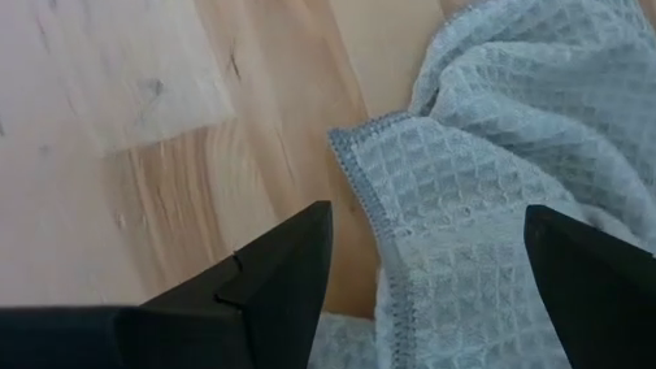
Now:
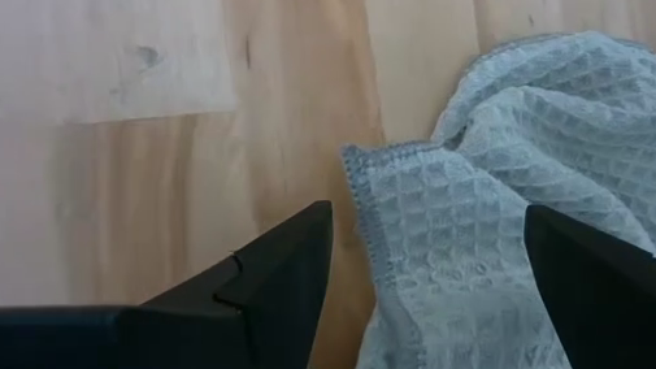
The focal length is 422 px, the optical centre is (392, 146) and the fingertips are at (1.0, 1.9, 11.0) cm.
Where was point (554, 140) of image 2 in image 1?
[524, 85]
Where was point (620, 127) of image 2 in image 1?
[581, 64]
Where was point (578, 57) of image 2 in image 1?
[532, 6]
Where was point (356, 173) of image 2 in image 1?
[343, 151]
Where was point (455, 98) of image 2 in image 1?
[424, 66]
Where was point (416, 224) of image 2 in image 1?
[402, 183]
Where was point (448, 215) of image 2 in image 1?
[429, 171]
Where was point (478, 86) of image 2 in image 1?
[443, 52]
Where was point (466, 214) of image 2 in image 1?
[444, 168]
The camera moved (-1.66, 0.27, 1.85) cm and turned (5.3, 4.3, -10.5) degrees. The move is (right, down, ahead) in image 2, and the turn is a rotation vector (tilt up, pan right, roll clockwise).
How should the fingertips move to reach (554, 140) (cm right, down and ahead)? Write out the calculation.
Match in image 1: (524, 85)
Lens distortion: small
With the camera's turn undone = (524, 85) rotated by (-5.3, -4.3, 10.5) degrees = (494, 147)
Parallax in x = 494 − 554 = -60 px
Pixels from centre = 494 − 392 = 102 px
Depth = (focal length × move right − pixels from centre × move ahead) ÷ parallax = (422 × (-1.66) − 102 × 1.85) ÷ (-60) = (-700.52 − 188.7) ÷ (-60) = -889.22 ÷ (-60) = 14.8 cm
Right of the camera = (x − centre x) × depth ÷ focal length = (554 − 392) × 14.8 ÷ 422 = 5.7 cm
Down from the camera = (y − centre y) × depth ÷ focal length = (140 − 146) × 14.8 ÷ 422 = -0.2 cm
From the fingertips = (right, down, depth) − fingertips = (5.7, -0.2, 14.8) − (1.0, 1.9, 11.0) = (4.7, -2.1, 3.8) cm
Would closing now pinch that exact spot? no
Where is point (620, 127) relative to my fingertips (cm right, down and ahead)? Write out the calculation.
Match in image 1: (581, 64)
Lens distortion: small
With the camera's turn undone = (581, 64) rotated by (-5.3, -4.3, 10.5) degrees = (550, 137)
Parallax in x = 550 − 620 = -70 px
Pixels from centre = 550 − 392 = 158 px
Depth = (focal length × move right − pixels from centre × move ahead) ÷ parallax = (422 × (-1.66) − 158 × 1.85) ÷ (-70) = (-700.52 − 292.3) ÷ (-70) = -992.82 ÷ (-70) = 14.2 cm
Right of the camera = (x − centre x) × depth ÷ focal length = (620 − 392) × 14.2 ÷ 422 = 7.7 cm
Down from the camera = (y − centre y) × depth ÷ focal length = (127 − 146) × 14.2 ÷ 422 = -0.6 cm
From the fingertips = (right, down, depth) − fingertips = (7.7, -0.6, 14.2) − (1.0, 1.9, 11.0) = (6.7, -2.5, 3.2) cm
Would closing now pinch that exact spot? no
